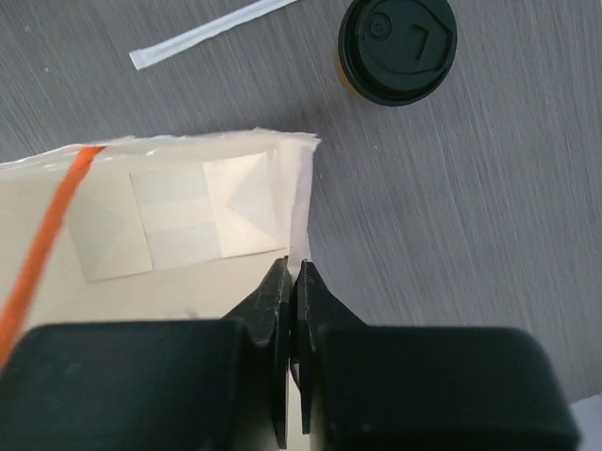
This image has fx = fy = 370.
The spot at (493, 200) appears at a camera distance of 0.411 meters.
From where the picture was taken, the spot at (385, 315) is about 0.428 meters away.
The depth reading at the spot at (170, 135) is 0.350 meters.
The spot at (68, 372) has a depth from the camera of 0.032 meters.
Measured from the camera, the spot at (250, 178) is 0.373 meters away.
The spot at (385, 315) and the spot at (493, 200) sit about 0.178 meters from each other.
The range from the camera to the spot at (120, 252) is 0.382 meters.
